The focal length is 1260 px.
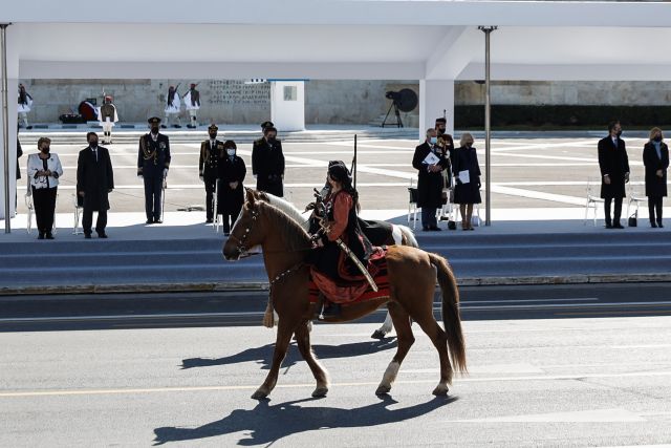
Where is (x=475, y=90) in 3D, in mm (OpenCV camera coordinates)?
(6459, -6144, 58219)

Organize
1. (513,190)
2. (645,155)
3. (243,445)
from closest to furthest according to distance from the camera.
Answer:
1. (243,445)
2. (645,155)
3. (513,190)

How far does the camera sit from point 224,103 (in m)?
56.4

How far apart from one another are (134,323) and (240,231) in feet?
16.5

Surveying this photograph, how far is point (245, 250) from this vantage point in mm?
11758

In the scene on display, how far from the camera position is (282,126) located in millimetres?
51906

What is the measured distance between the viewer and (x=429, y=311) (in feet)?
39.2

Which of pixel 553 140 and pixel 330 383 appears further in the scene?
pixel 553 140

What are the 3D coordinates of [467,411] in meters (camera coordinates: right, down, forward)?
(1.18, 1.68, 11.32)

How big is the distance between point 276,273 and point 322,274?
1.43 feet

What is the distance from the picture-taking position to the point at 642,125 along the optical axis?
5791 centimetres

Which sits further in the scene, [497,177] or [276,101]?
[276,101]

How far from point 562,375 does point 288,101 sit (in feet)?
128

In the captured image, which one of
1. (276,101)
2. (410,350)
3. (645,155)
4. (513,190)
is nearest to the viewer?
(410,350)

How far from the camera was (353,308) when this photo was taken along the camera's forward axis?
11.9m

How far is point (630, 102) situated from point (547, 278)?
41.0 metres

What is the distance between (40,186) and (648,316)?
10.1 metres

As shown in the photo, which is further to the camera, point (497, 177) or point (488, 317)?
point (497, 177)

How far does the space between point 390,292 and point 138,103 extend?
45.9 meters

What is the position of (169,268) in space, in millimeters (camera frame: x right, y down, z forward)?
(-2618, 694, 19875)

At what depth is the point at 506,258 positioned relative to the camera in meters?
20.8

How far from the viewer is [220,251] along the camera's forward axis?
66.7 ft

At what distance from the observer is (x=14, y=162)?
23438mm
